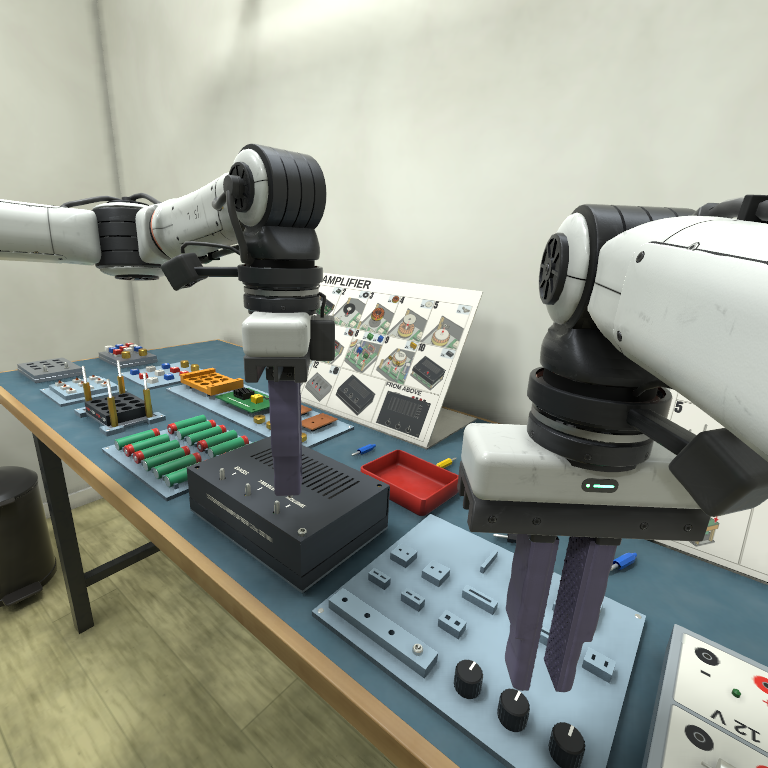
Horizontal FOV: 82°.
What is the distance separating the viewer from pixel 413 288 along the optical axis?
0.88 metres

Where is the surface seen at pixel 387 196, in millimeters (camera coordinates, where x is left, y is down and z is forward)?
(-8, -415, 966)

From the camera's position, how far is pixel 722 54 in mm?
590

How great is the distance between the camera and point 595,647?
391 mm

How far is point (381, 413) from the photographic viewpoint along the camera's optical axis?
0.83 metres

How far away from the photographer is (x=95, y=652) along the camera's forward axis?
123.2cm

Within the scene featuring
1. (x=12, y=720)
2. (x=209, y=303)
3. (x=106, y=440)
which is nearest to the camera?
(x=106, y=440)

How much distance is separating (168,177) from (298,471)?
1490 mm

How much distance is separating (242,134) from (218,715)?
1.53 m

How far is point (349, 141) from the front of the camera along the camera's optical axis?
1.00 metres

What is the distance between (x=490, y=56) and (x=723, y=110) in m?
0.39

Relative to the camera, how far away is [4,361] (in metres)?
1.56

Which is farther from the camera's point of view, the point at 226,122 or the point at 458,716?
the point at 226,122

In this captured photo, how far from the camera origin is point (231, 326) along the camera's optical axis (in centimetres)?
145.0

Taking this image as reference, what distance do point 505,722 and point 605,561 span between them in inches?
6.41

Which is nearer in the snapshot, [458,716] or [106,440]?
[458,716]

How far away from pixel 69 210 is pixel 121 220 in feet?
0.16

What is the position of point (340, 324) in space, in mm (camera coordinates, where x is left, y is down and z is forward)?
(95, -130, 952)

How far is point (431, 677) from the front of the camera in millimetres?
356

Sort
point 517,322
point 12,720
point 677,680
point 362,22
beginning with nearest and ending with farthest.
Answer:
point 677,680 → point 517,322 → point 362,22 → point 12,720

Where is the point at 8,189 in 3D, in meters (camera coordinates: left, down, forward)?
(1.264, -0.655, 1.469)

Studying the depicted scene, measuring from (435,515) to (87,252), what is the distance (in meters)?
0.52

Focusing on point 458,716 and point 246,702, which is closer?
point 458,716
